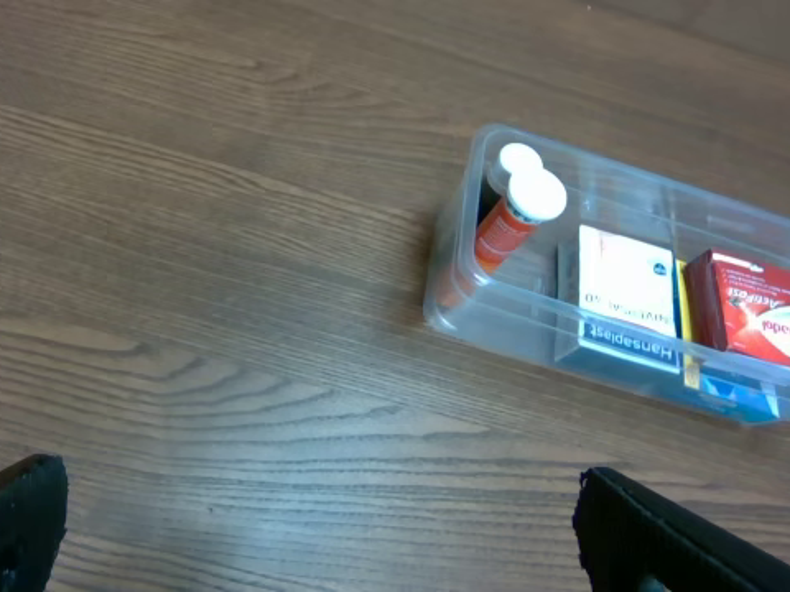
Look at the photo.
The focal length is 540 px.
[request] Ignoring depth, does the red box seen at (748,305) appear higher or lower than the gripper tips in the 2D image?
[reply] In the 2D image, the red box seen at (748,305) appears higher than the gripper tips.
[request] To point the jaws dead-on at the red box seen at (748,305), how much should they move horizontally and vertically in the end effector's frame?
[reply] Go 314 millimetres right and 104 millimetres down.
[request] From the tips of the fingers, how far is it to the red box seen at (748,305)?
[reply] 430 millimetres from the fingertips.
